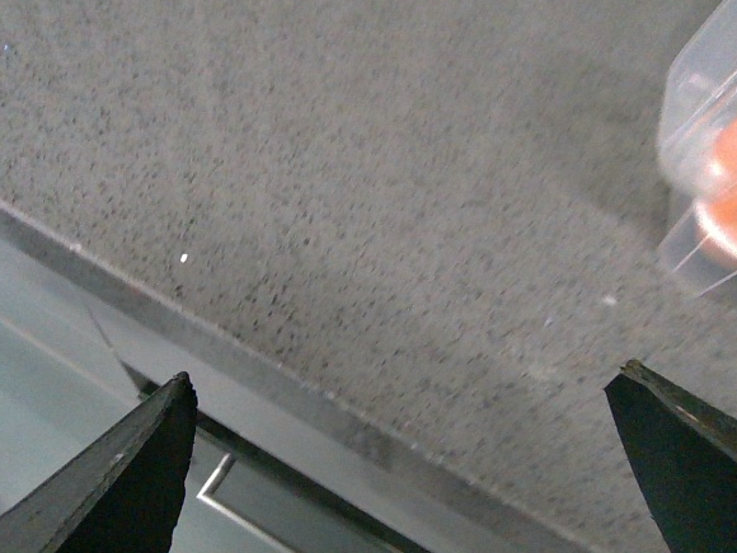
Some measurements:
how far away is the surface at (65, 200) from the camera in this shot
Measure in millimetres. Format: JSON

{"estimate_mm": 219}

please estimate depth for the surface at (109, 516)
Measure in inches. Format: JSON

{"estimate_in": 2.6}

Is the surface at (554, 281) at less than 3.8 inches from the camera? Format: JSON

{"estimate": false}

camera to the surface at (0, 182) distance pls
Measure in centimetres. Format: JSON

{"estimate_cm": 22.1}

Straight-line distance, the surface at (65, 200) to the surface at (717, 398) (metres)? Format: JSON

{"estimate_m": 0.287}

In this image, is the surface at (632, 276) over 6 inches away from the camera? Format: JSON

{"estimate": true}

